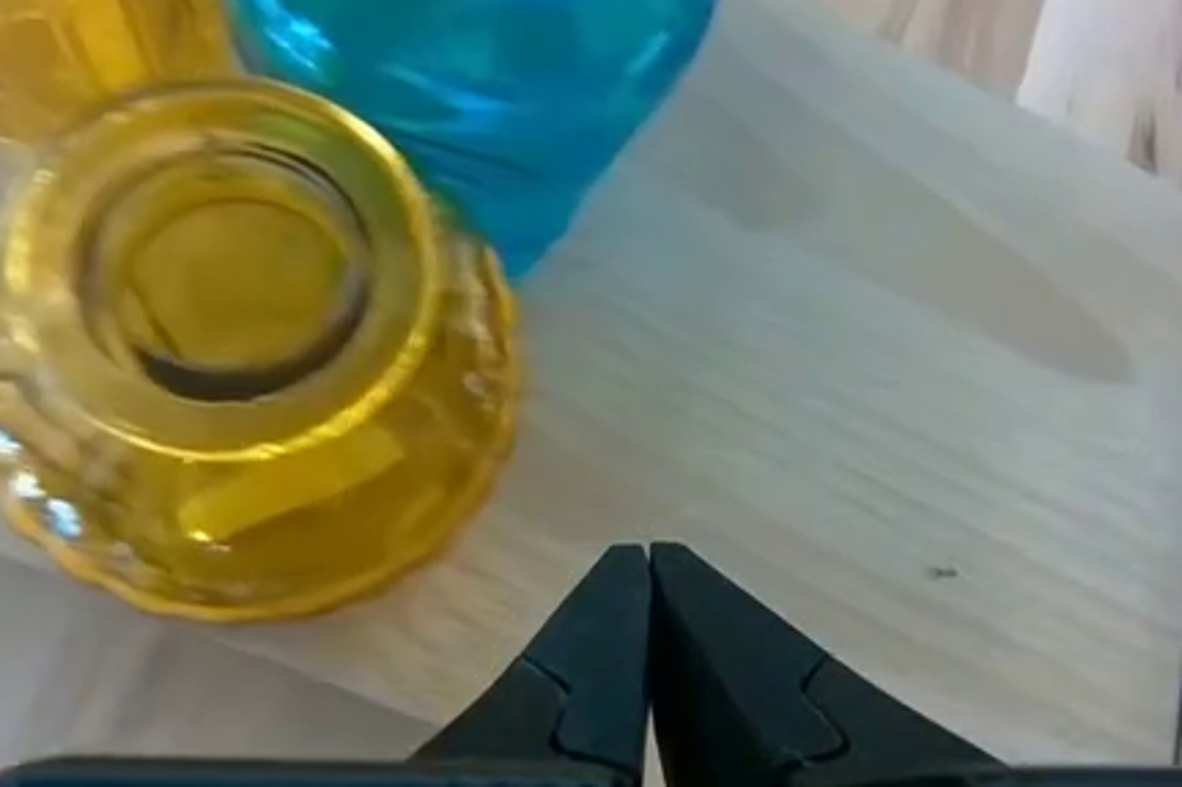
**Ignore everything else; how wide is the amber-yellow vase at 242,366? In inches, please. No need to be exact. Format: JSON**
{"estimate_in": 2}

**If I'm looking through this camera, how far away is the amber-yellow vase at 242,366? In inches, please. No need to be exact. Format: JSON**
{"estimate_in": 3}

